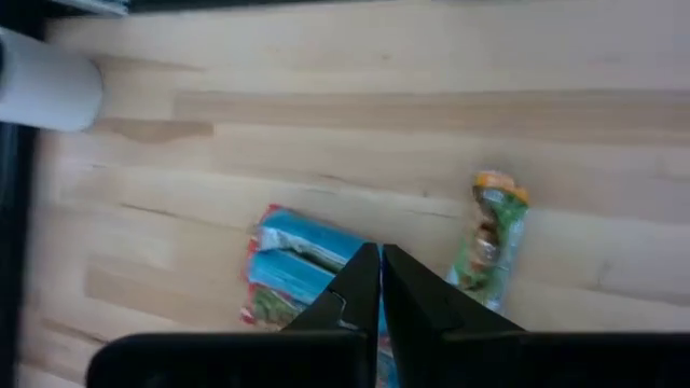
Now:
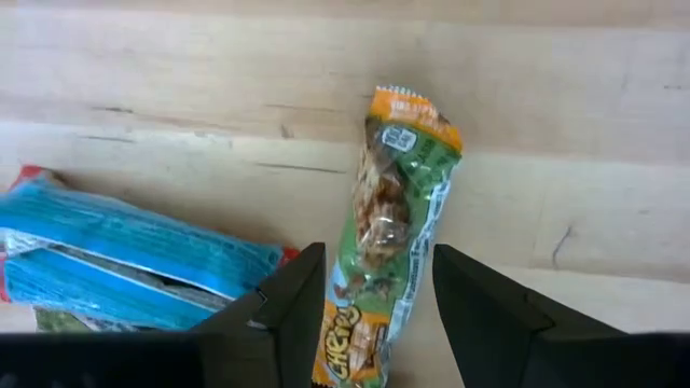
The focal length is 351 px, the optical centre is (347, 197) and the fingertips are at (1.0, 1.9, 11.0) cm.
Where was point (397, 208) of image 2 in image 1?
[491, 236]
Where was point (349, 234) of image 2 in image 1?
[462, 250]
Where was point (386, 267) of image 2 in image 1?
[483, 274]
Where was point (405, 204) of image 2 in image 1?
[496, 234]
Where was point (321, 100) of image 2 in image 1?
[447, 176]
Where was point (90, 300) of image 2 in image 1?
[293, 282]
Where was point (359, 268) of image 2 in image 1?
[467, 273]
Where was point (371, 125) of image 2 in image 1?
[477, 189]
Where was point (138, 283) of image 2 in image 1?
[328, 274]
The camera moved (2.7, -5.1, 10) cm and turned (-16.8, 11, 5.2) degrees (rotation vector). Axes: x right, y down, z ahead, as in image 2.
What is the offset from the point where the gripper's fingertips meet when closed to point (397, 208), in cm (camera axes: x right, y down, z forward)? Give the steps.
Match in image 1: (491, 236)
Lens distortion: small
Corrected for the turn = (491, 236) rotated by (16.8, -11, -5.2) degrees = (417, 123)
Parallax in y = 123 − 208 = -85 px
Pixels from centre = 123 − 197 = -74 px
Depth = (focal length × move down − pixels from centre × move ahead) / parallax = (351 × (-5.1) − (-74) × 10) / (-85) = (-1790.1 − (-740)) / (-85) = -1050.1 / (-85) = 12.4 cm
Right of the camera = (x − centre x) × depth / focal length = (397 − 347) × 12.4 / 351 = 1.8 cm
Down from the camera = (y − centre y) × depth / focal length = (208 − 197) × 12.4 / 351 = 0.4 cm
Offset = (right, down, depth) − fingertips = (1.8, 0.4, 12.4) − (1.0, 1.9, 11.0) = (0.8, -1.5, 1.4) cm
Between the fingers? no
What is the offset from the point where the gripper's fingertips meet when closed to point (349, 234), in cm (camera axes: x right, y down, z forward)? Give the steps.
Match in image 1: (462, 250)
Lens distortion: small
Corrected for the turn = (462, 250) rotated by (16.8, -11, -5.2) degrees = (390, 139)
Parallax in y = 139 − 234 = -95 px
Pixels from centre = 139 − 197 = -58 px
Depth = (focal length × move down − pixels from centre × move ahead) / parallax = (351 × (-5.1) − (-58) × 10) / (-95) = (-1790.1 − (-580)) / (-95) = -1210.1 / (-95) = 12.7 cm
Right of the camera = (x − centre x) × depth / focal length = (349 − 347) × 12.7 / 351 = 0.1 cm
Down from the camera = (y − centre y) × depth / focal length = (234 − 197) × 12.7 / 351 = 1.3 cm
Offset = (right, down, depth) − fingertips = (0.1, 1.3, 12.7) − (1.0, 1.9, 11.0) = (-0.9, -0.6, 1.7) cm
Between the fingers? no
